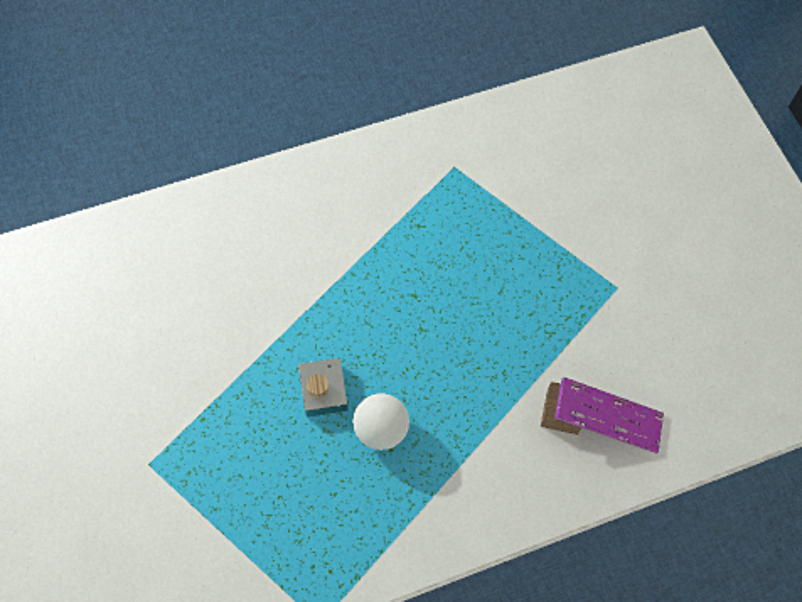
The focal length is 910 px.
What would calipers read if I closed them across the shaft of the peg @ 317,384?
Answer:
26 millimetres
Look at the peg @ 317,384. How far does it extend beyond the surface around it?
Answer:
14 millimetres
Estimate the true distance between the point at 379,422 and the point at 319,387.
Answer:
95 millimetres
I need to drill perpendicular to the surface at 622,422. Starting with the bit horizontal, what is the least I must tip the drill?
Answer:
72°
